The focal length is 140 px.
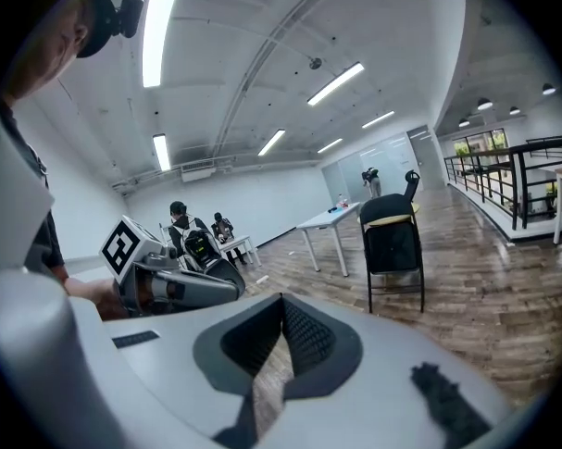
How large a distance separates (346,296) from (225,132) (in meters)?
4.185

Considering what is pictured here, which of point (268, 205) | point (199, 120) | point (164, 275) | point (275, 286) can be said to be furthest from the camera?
point (268, 205)

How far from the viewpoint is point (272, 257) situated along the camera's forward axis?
11.040ft

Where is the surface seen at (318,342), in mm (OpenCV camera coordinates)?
(21, 69, 64)

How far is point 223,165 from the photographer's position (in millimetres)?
3979

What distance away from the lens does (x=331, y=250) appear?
2.521 m

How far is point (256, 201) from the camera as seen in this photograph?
492.1cm

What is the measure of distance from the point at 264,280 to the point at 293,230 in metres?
3.368

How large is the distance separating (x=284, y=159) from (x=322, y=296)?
530.3 centimetres

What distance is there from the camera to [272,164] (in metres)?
4.977

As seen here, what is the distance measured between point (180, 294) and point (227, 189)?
4.833 m

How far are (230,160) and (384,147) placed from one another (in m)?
5.824

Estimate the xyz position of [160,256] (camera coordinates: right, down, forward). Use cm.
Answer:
(-17.1, 4.5, 16.1)

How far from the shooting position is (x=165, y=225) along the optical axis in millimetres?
3417

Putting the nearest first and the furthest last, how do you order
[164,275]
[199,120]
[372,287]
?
[164,275] → [372,287] → [199,120]

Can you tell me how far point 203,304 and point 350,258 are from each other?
2.204 meters

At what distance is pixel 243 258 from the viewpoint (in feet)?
12.237

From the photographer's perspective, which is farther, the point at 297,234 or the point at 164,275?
the point at 297,234

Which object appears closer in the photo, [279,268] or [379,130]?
[279,268]

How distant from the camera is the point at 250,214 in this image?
4753mm

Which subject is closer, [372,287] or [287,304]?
[287,304]

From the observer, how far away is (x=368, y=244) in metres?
1.042

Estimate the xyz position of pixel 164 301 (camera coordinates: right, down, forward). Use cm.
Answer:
(-15.2, 9.9, 13.7)
